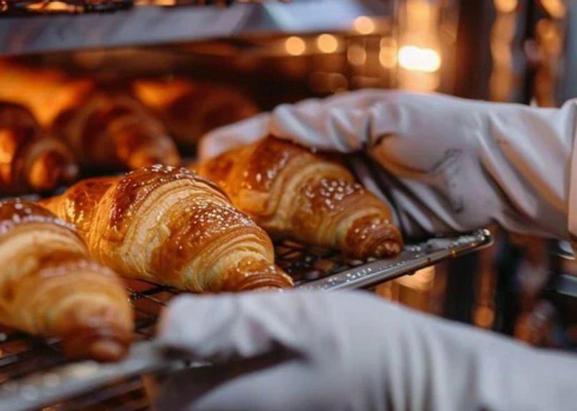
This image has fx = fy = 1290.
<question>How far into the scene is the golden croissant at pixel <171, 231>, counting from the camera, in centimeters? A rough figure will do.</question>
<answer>approximately 64 cm</answer>
